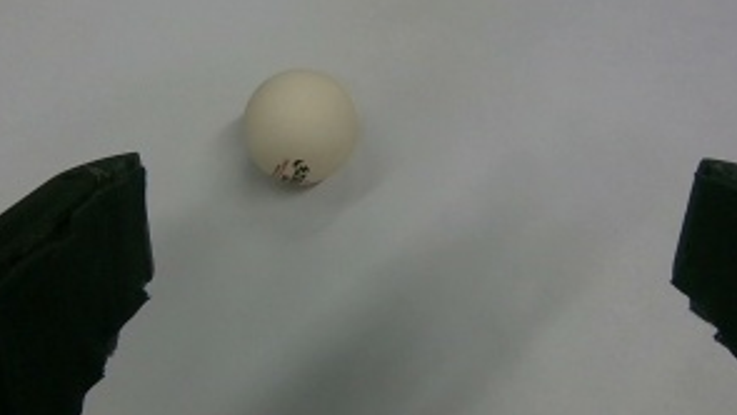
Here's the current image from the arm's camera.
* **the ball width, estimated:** 4 centimeters
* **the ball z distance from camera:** 18 centimeters
